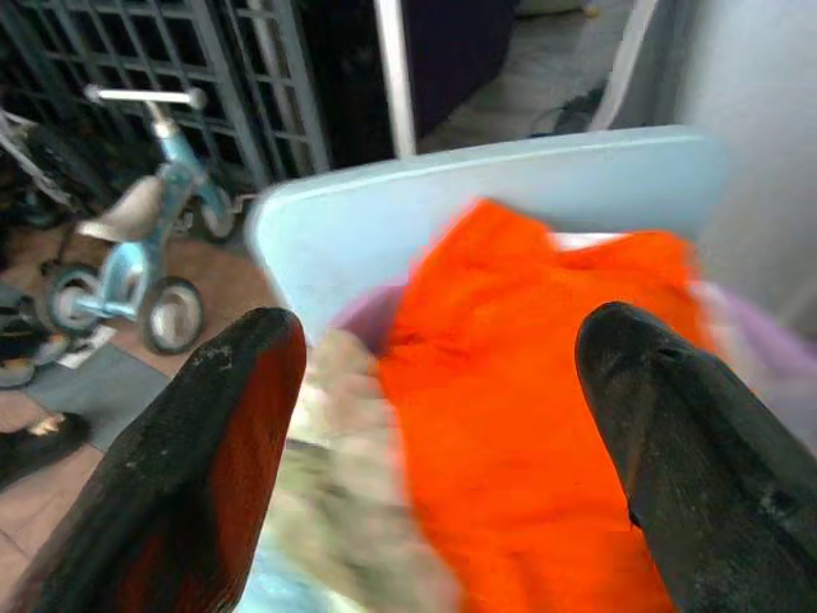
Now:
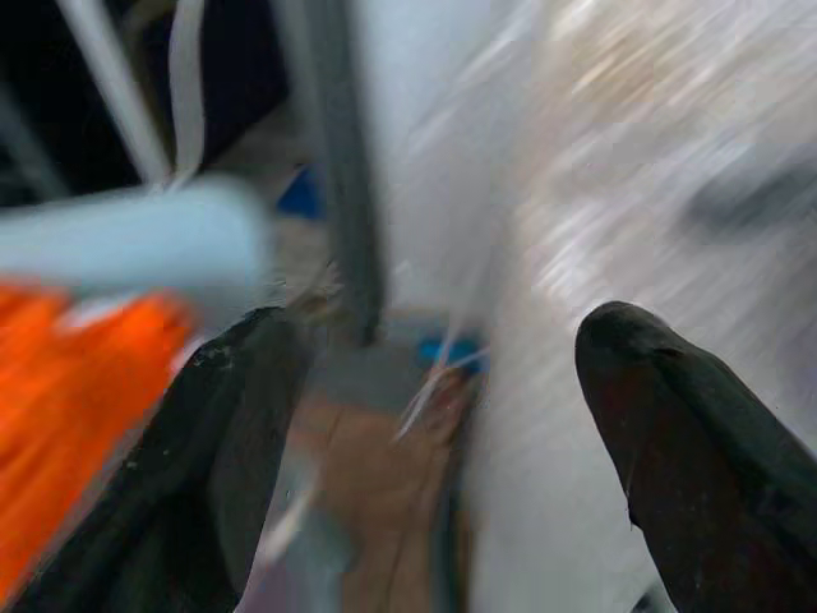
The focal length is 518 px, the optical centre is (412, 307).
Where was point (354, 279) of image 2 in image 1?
hidden
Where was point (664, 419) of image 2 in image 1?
on the gripper
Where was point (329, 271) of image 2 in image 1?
hidden
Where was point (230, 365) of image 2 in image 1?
on the gripper
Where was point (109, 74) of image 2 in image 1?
[391, 42]
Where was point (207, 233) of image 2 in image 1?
[696, 180]
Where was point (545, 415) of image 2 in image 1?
out of view
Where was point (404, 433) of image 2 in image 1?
hidden
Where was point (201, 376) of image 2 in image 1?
on the gripper
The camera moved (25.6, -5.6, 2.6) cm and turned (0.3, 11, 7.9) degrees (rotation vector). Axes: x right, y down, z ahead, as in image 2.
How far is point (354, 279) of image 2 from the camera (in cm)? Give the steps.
Match in image 1: hidden, so can't triangulate
Estimated depth: about 93.4 cm
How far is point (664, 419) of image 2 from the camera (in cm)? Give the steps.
Match in image 1: it moves with the camera, so can't triangulate
Estimated depth: about 7.2 cm
